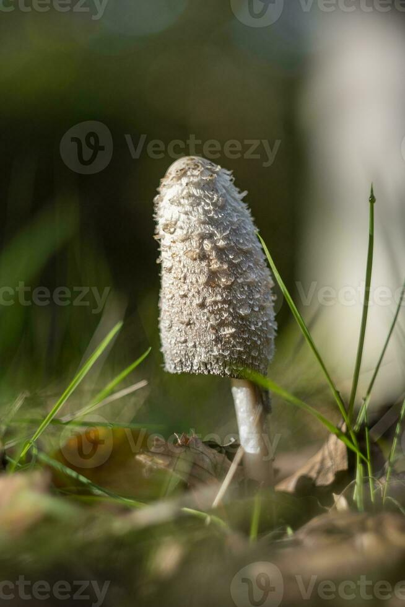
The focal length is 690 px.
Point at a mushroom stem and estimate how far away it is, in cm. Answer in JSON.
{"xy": [253, 431], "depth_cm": 28.6}
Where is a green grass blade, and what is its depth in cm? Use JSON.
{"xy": [365, 310], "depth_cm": 23.1}
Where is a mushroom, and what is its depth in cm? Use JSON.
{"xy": [217, 292], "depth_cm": 26.0}
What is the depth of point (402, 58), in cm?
41.9
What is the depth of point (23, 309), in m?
0.381
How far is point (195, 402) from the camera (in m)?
0.362
